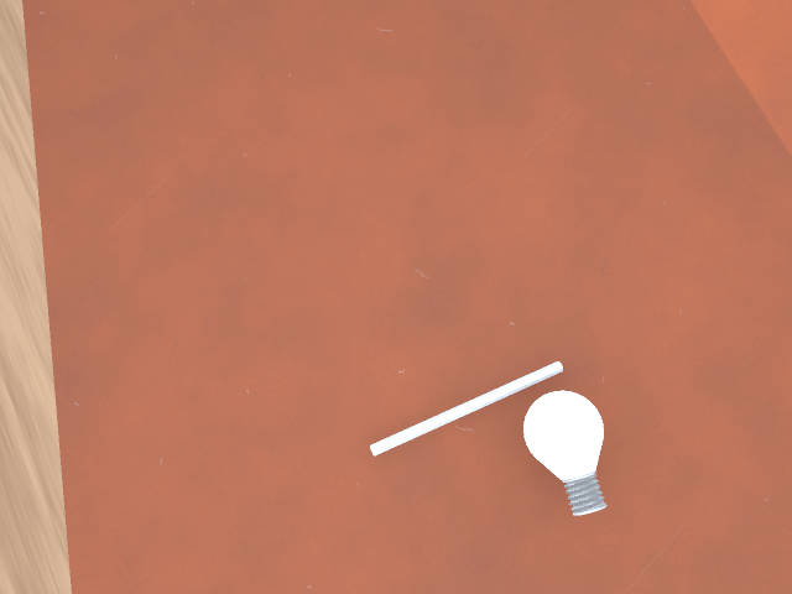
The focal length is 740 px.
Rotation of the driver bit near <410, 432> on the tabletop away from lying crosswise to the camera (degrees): 24
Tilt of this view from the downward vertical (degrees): 12
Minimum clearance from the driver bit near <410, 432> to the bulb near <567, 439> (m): 0.008
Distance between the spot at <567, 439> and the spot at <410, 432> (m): 0.055
